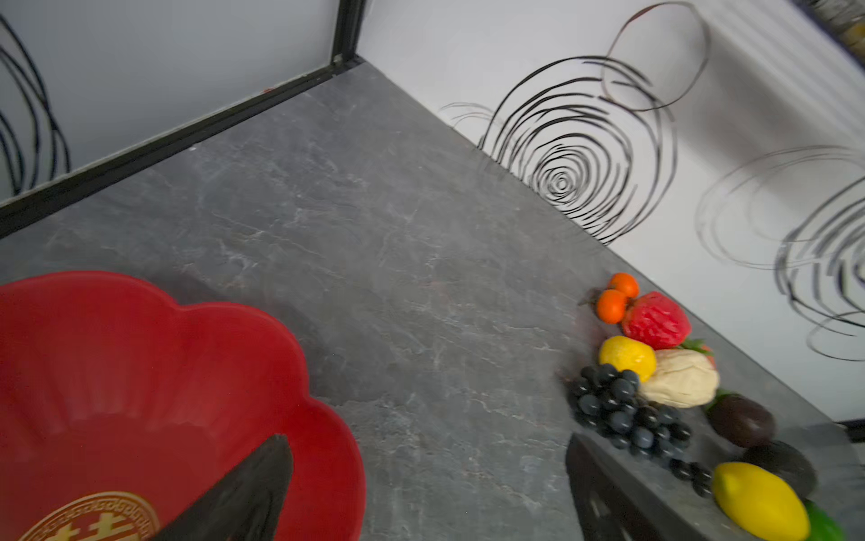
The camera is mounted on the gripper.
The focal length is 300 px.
[request] If the yellow lemon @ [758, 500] is ranked as less distant from the camera than the gold emblem, is that ranking wrong or correct? Format: JSON
[reply] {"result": "wrong"}
[request] If the picture were gradually cropped from its right side, which of the yellow lemon or the gold emblem would survive longer? Format: JSON
[reply] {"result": "the gold emblem"}
[request] From the camera's view, which side of the yellow lemon faces away from the gold emblem, right or left, so a sideways reach there won't hit the gold emblem? Format: JSON
[reply] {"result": "right"}
